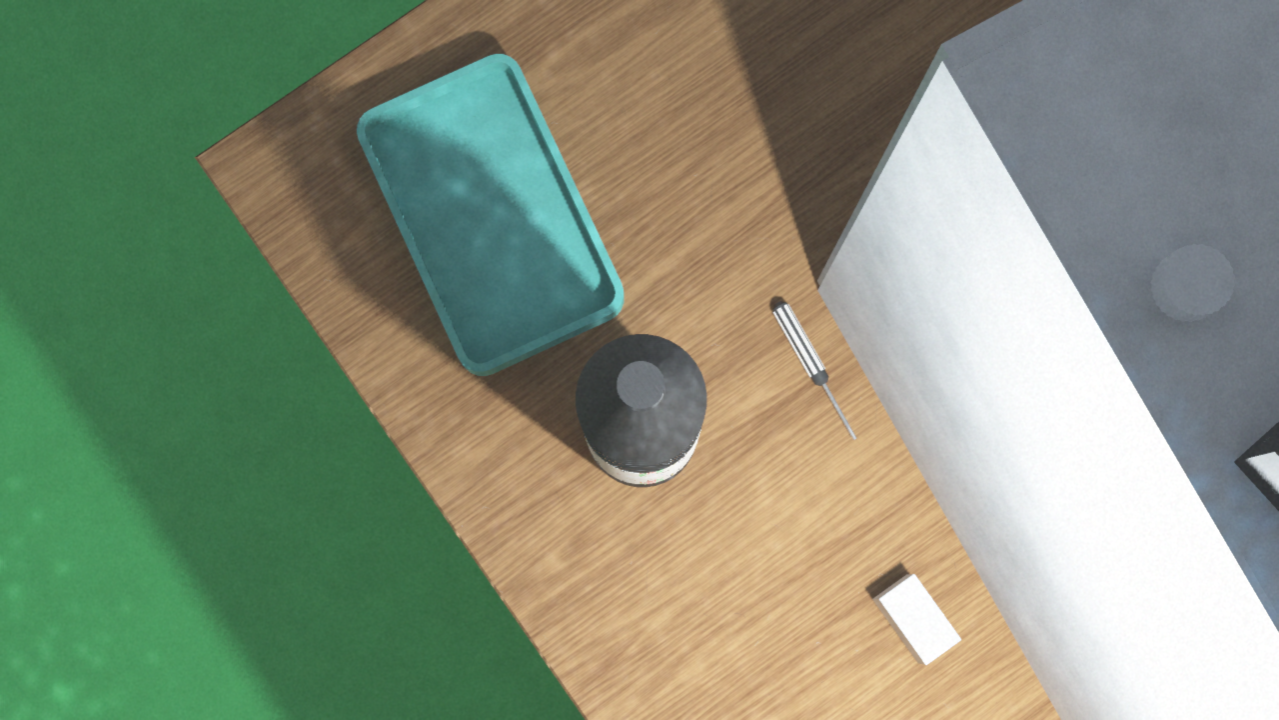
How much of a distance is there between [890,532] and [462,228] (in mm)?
419

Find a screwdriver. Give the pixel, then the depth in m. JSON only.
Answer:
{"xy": [805, 352], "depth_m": 1.424}

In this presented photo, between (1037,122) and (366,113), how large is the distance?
2.407 ft

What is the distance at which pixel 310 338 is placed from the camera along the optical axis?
7.587 ft

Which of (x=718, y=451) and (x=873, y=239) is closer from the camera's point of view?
(x=873, y=239)

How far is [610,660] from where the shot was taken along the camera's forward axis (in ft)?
4.611

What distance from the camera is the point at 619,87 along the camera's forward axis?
4.815 ft

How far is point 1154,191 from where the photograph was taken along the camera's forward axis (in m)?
0.825

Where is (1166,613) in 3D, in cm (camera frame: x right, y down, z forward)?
(28.0, 13.5, 95.5)

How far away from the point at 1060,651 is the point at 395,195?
62.7cm

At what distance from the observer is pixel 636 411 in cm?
113.7

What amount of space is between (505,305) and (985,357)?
507mm

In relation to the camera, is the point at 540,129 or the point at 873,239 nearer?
the point at 873,239

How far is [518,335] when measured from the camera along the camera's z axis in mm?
1437

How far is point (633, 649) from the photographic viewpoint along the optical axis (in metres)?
1.407

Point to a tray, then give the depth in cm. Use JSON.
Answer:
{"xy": [491, 215], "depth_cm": 145.1}

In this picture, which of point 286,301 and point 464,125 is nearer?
point 464,125

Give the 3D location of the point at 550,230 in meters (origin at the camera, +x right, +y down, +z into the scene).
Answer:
(-0.072, -0.104, 1.449)

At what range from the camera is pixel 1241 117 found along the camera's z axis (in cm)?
83.0
